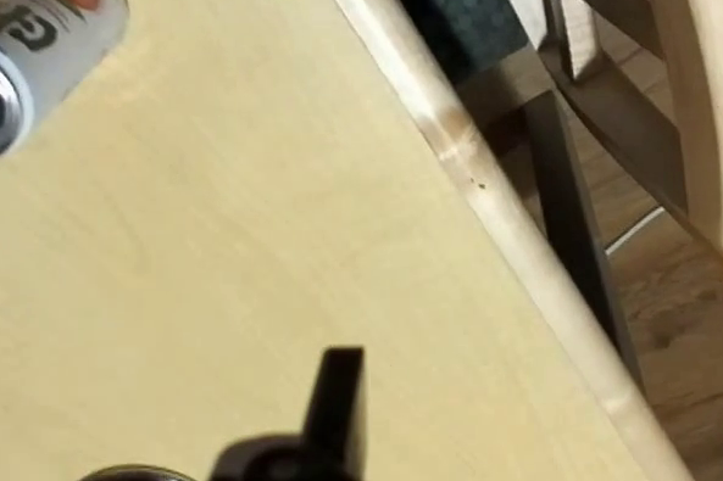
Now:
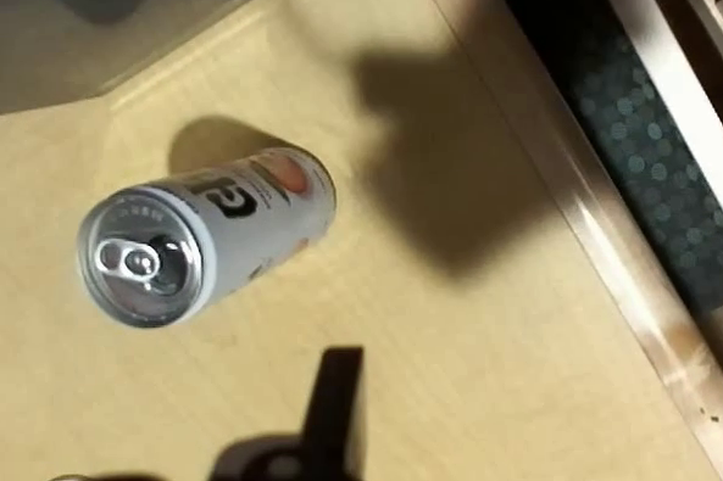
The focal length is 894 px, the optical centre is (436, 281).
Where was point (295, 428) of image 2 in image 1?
[116, 217]
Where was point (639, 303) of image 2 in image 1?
[415, 91]
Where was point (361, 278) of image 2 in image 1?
[161, 79]
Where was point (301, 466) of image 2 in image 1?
on the gripper
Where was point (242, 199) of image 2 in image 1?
[41, 28]
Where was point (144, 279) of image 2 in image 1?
out of view
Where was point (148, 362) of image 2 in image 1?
out of view
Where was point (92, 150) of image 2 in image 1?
out of view
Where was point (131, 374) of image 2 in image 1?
out of view
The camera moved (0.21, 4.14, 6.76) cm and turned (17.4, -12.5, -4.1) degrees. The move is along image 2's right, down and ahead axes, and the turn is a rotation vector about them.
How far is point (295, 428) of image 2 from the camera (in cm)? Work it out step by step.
In image 1: (116, 217)
Lens distortion: small
With the camera's turn undone = (116, 217) rotated by (-17.4, 12.5, 4.1) degrees = (315, 474)
Disparity in y = 474 - 428 = 46 px
Pixels from centre = 474 - 281 = 193 px
Depth = (focal length * move down - pixels from centre * move ahead) / disparity = (894 * 4.14 - 193 * 6.76) / 46 = (3701.16 - 1304.68) / 46 = 2396.48 / 46 = 52.1 cm
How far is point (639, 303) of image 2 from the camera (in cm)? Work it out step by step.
In image 1: (415, 91)
Lens distortion: small
With the camera's turn undone = (415, 91) rotated by (-17.4, 12.5, 4.1) degrees = (616, 371)
Disparity in y = 371 - 303 = 68 px
Pixels from centre = 371 - 281 = 90 px
Depth = (focal length * move down - pixels from centre * move ahead) / disparity = (894 * 4.14 - 90 * 6.76) / 68 = (3701.16 - 608.4) / 68 = 3092.76 / 68 = 45.5 cm
